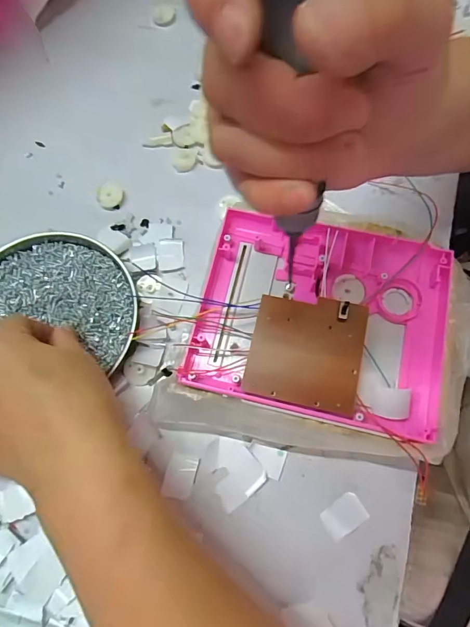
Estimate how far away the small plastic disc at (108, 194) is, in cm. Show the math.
Opposite edges: (96, 196), (124, 196)
Physical size ≈ 2.5 cm
Apparent size = 124 − 96 = 28 px
Focal length ≈ 410 px
Distance from the camera = focal length × physical size / apparent size = 410 × 2.5 / 28 = 36.6 cm
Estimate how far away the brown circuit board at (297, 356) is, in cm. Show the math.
Opposite edges: (251, 339), (361, 362)
Physical size ≈ 7.4 cm
Apparent size = √((361 − 251)² + (362 − 339)²) = 112 px
Distance from the camera = focal length × physical size / apparent size = 410 × 7.4 / 112 = 27.1 cm
